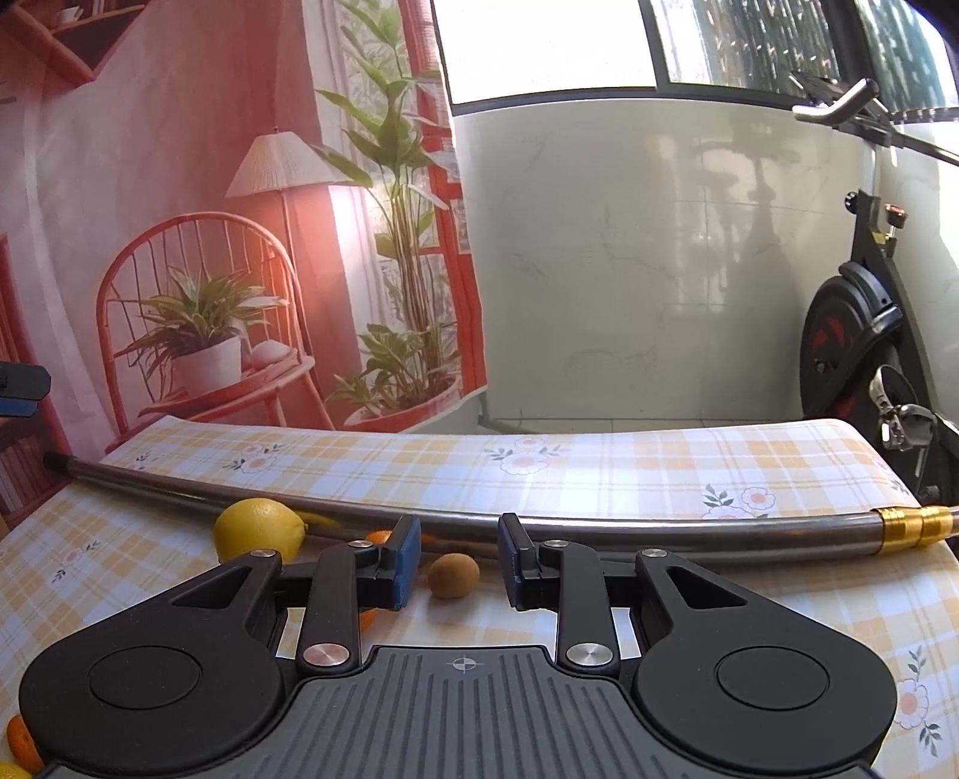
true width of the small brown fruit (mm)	30
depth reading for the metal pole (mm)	238
